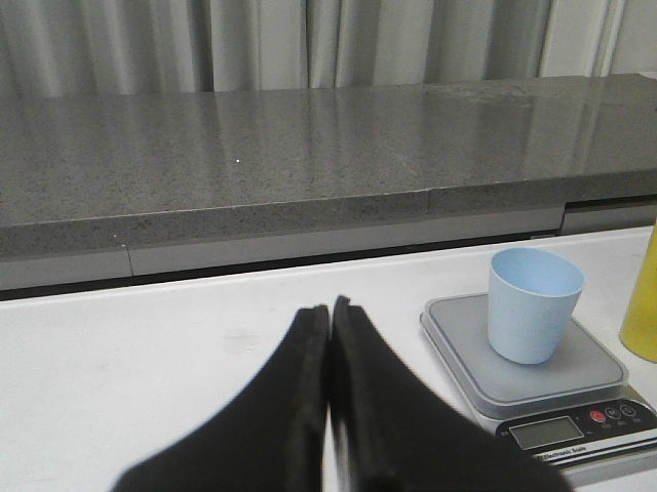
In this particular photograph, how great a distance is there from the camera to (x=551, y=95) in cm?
110.8

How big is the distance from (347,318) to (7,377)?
498 millimetres

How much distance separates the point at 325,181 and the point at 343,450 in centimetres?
58.4

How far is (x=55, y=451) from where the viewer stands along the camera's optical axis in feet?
1.343

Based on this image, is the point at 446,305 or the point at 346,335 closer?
the point at 346,335

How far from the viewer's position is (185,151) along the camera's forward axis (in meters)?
0.774

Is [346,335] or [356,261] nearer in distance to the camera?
[346,335]

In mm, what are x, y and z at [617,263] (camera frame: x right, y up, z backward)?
(379, -54, -668)

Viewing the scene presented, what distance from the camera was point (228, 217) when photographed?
0.603m

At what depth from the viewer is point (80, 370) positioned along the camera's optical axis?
490mm

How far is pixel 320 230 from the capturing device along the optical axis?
2.118 feet

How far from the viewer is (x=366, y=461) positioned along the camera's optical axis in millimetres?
66

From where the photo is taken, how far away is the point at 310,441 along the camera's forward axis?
0.072 m

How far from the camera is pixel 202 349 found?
51.8 centimetres

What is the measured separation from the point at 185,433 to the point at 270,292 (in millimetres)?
209

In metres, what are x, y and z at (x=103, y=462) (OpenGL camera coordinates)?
(-0.178, -0.189, -0.400)

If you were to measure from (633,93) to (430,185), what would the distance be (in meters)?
0.764

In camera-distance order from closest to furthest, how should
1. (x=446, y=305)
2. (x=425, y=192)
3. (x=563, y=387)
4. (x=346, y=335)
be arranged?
1. (x=346, y=335)
2. (x=563, y=387)
3. (x=446, y=305)
4. (x=425, y=192)

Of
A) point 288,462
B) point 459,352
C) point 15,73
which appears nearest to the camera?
point 288,462

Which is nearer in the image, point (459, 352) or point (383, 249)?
point (459, 352)

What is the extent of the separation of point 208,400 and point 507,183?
1.494ft

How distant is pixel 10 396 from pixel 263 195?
1.080ft

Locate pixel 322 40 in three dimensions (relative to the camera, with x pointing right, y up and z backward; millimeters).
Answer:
(-15, 415, -1145)
